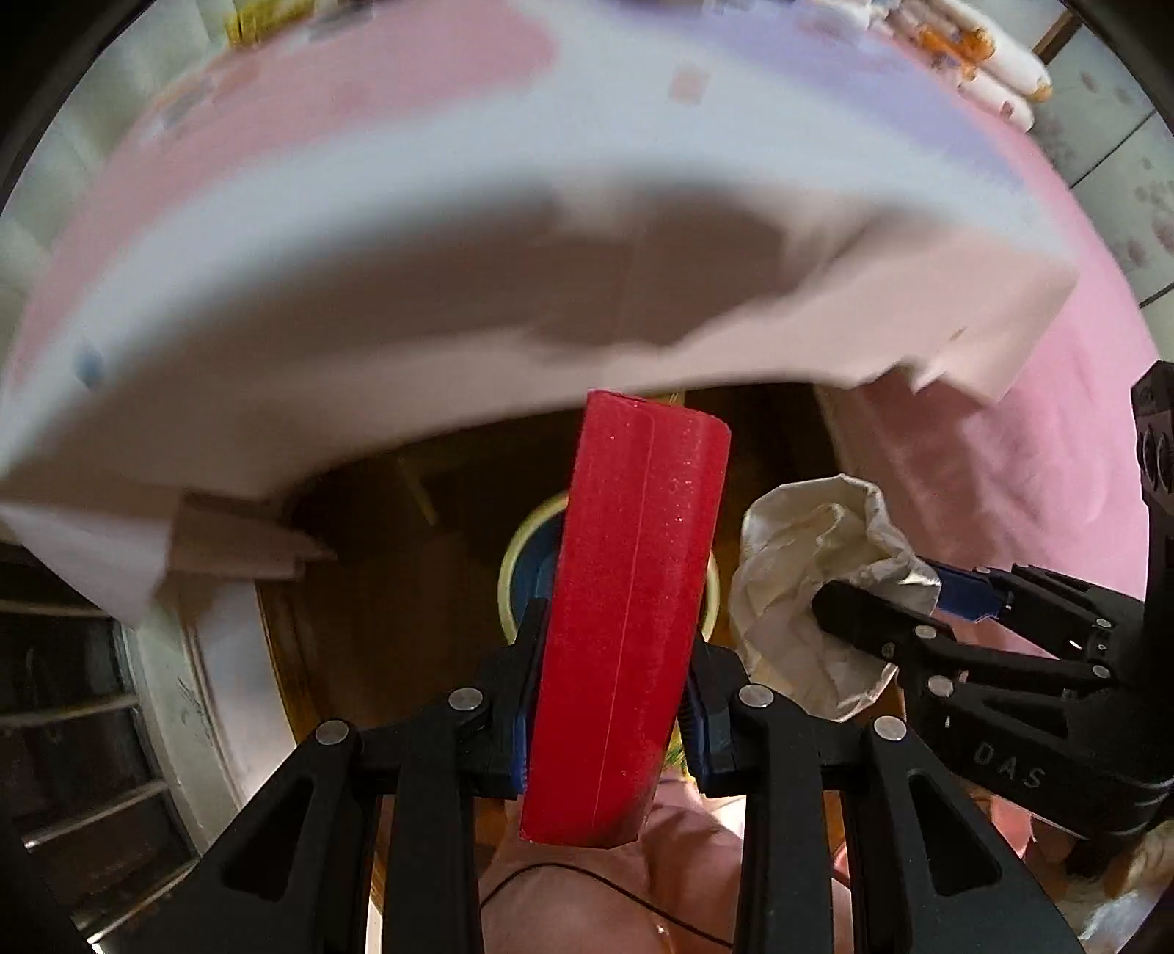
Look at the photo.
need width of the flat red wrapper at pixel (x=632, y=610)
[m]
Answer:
Approx. 0.025 m
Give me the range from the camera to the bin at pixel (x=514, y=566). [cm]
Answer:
Approx. 46.7 cm
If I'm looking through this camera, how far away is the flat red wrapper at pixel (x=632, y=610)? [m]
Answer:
Approx. 0.071 m
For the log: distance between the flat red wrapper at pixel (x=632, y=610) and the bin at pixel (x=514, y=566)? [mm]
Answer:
Approx. 412 mm
